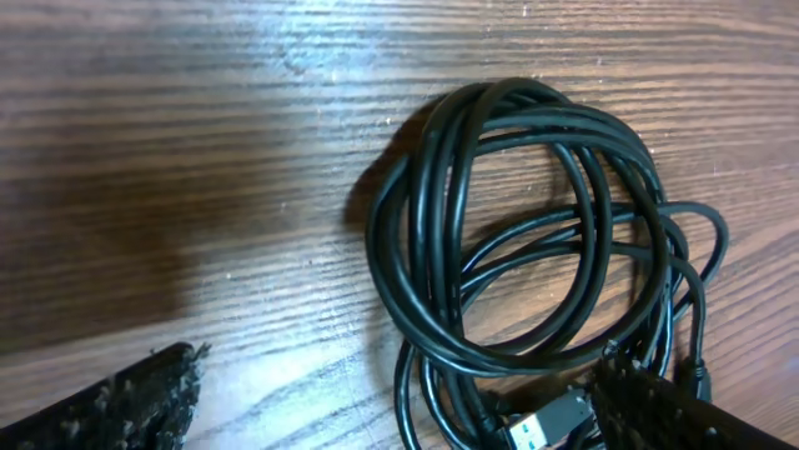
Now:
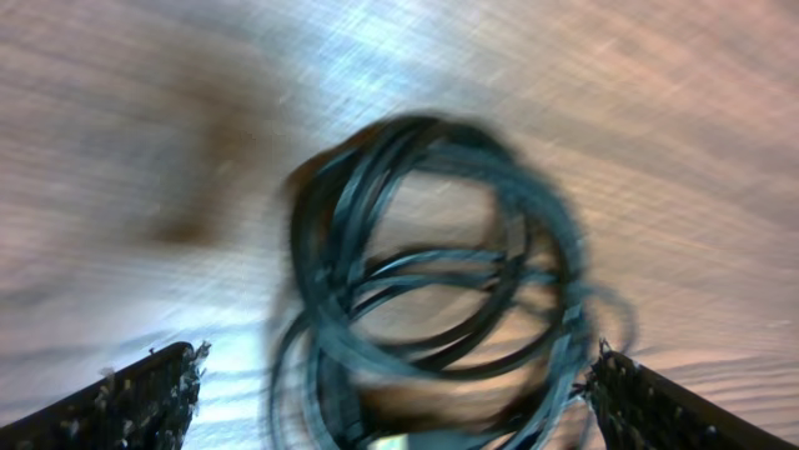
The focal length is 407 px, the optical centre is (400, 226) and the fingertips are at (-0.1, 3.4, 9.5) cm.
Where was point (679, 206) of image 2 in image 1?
[735, 87]
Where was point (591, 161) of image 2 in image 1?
[637, 72]
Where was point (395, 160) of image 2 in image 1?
[454, 155]
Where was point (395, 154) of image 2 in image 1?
[452, 148]
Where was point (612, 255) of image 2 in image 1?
[679, 162]
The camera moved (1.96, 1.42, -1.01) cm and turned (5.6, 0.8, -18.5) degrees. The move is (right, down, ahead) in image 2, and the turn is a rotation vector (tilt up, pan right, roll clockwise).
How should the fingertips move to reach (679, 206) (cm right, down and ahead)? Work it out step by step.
In image 1: (735, 87)
Lens distortion: small
Without the rotation = (735, 87) rotated by (-5.6, -0.8, 18.5) degrees = (740, 239)
Shift in x = 740 − 679 = 61 px
Pixels from centre = 740 − 400 = 340 px
Depth = (focal length × move right − pixels from centre × move ahead) / shift = (407 × 1.96 − 340 × (-1.01)) / 61 = (797.72 − (-343.4)) / 61 = 1141.12 / 61 = 18.7 cm
Right of the camera ≈ 13.0 cm
Down from the camera ≈ -0.9 cm
From the fingertips = (right, down, depth) − fingertips = (13.0, -0.9, 18.7) − (-0.1, 3.4, 9.5) = (13.1, -4.3, 9.2) cm
Would closing now pinch that exact spot? no
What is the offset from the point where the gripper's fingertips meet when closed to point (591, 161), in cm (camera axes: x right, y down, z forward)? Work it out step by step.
In image 1: (637, 72)
Lens distortion: small
Without the rotation = (637, 72) rotated by (-5.6, -0.8, 18.5) degrees = (654, 195)
Shift in x = 654 − 591 = 63 px
Pixels from centre = 654 − 400 = 254 px
Depth = (focal length × move right − pixels from centre × move ahead) / shift = (407 × 1.96 − 254 × (-1.01)) / 63 = (797.72 − (-256.54)) / 63 = 1054.26 / 63 = 16.7 cm
Right of the camera = (x − centre x) × depth / focal length = (591 − 400) × 16.7 / 407 = 7.8 cm
Down from the camera = (y − centre y) × depth / focal length = (161 − 226) × 16.7 / 407 = -2.7 cm
From the fingertips = (right, down, depth) − fingertips = (7.8, -2.7, 16.7) − (-0.1, 3.4, 9.5) = (7.9, -6.1, 7.2) cm
Would closing now pinch that exact spot? no
